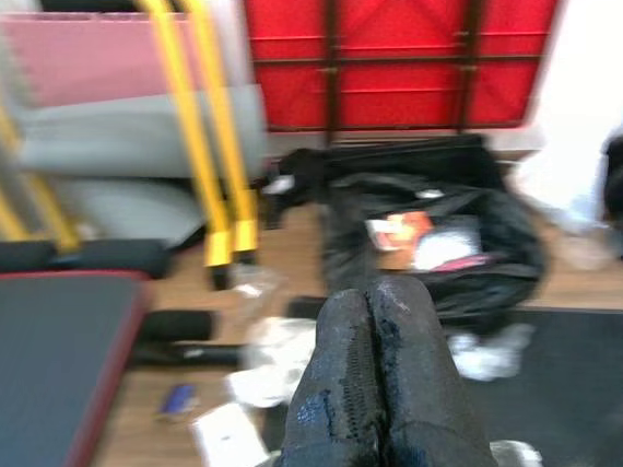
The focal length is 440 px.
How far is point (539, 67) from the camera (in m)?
1.31
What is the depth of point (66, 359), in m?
0.47
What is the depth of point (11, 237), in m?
1.12
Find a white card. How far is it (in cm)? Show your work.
Pixel: (233, 450)
Edge pixels: (201, 456), (255, 429)
Span in pixels = √((255 - 201)² + (456 - 429)²) = 60 px
Real span ≈ 11.1 cm
Depth = focal length × real span / span in pixels = 440 × 11.1 / 60 = 81.4 cm
